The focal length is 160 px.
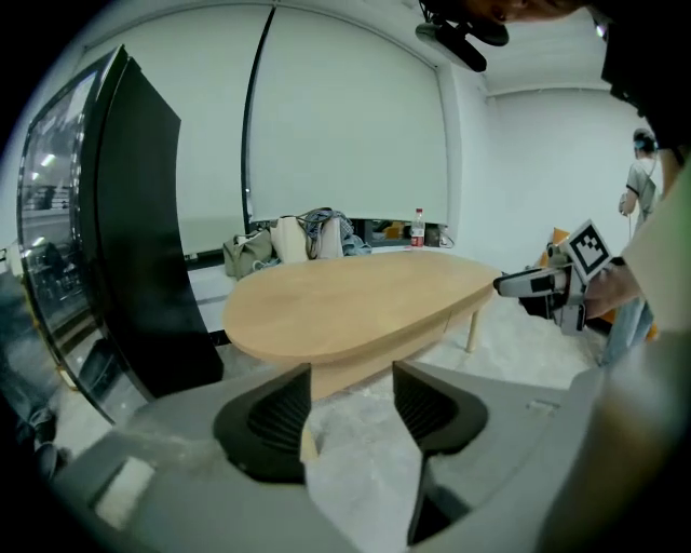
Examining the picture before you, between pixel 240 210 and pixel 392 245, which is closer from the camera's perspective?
pixel 240 210

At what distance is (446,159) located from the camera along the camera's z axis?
47.82 inches

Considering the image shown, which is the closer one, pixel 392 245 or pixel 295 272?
pixel 295 272

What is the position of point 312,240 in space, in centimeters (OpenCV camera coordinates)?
(-19.8, -21.1, 84.9)

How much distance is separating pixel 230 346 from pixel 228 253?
0.510 m

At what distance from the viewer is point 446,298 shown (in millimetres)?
325

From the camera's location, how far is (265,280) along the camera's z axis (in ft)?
1.406

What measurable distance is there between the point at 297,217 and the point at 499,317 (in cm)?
151.0

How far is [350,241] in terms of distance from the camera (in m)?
0.906

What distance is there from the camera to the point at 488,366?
0.575 metres

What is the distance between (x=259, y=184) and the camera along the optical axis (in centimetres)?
81.6

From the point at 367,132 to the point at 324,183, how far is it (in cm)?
51.3

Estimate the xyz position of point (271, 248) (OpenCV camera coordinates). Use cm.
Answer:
(-41.4, -16.2, 80.7)

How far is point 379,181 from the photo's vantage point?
1084 mm

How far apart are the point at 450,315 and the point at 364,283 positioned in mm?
244

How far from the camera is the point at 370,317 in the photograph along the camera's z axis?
0.265 meters

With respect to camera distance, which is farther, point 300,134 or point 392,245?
point 392,245
